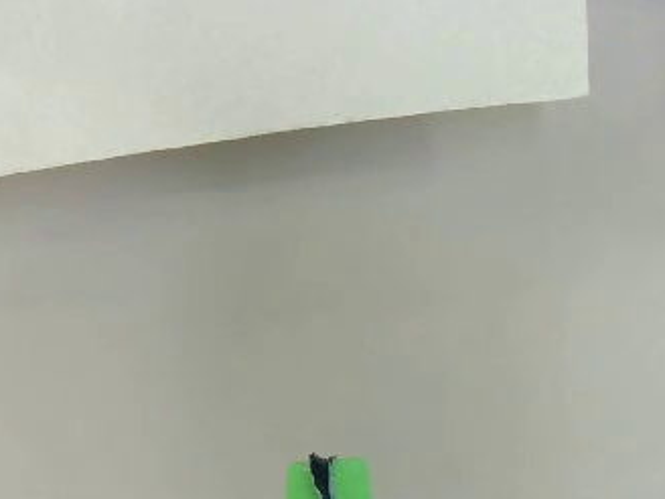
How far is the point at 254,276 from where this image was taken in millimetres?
433

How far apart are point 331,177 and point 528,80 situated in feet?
0.470

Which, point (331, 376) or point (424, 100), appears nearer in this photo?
point (424, 100)

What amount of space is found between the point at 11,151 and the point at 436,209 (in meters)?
0.242

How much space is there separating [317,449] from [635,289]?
0.776 feet

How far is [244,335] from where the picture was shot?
442mm

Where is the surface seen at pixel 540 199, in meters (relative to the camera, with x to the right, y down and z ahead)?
(0.127, -0.032, 0.435)

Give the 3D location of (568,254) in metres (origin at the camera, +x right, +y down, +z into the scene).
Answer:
(0.149, 0.001, 0.446)

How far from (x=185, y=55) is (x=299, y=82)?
4.9cm

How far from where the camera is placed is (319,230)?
42.8 centimetres

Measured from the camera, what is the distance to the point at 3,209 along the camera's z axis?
40.8cm

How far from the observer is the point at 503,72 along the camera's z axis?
31.1cm

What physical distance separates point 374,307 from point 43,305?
0.669ft

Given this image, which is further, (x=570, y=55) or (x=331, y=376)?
(x=331, y=376)

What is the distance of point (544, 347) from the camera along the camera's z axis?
1.518 feet

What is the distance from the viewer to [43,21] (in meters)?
0.289

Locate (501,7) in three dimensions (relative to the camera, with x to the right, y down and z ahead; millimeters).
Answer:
(74, -106, 302)

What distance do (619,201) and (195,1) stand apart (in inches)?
11.35

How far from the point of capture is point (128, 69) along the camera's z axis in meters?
0.299

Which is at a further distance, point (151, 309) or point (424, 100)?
point (151, 309)

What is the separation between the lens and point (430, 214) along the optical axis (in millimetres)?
431
